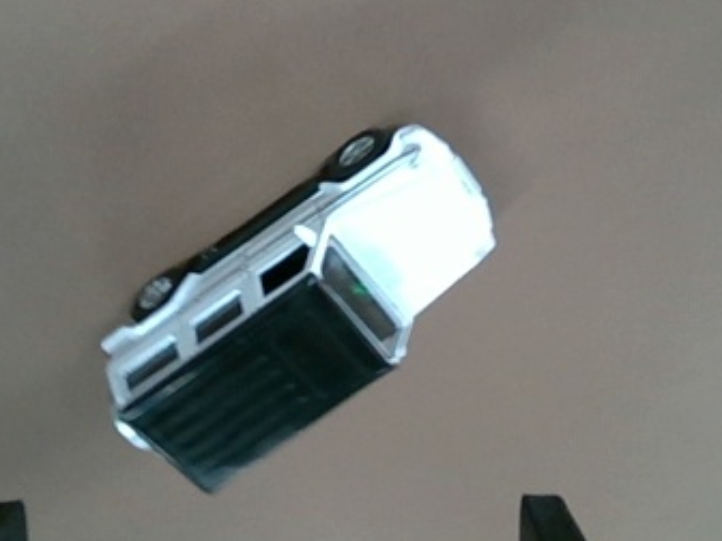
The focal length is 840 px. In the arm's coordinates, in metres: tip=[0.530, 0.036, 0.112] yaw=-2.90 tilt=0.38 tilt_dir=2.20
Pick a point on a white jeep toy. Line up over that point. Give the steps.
White jeep toy: at (299, 310)
Where the gripper would land: (249, 293)
Offset right in the picture ≈ 0.014 m
Offset up in the picture ≈ -0.002 m
Picture right, in the arm's axes = (cos(yaw), sin(yaw)) = (cos(-2.90), sin(-2.90)) = (-0.971, -0.239)
Picture up, in the arm's axes = (-sin(yaw), cos(yaw)) = (0.239, -0.971)
Move = offset right × picture right + offset up × picture up = 0.014 × (-0.971, -0.239) + (-0.002) × (0.239, -0.971) = (-0.014, -0.001) m
New position = tip + move = (0.530, 0.036) + (-0.014, -0.001) = (0.516, 0.035) m
Length of the move = √((-0.014)² + (-0.001)²) = 0.014 m
Lined up before moving (within 0.02 m)? 0.014 < 0.02, so yes
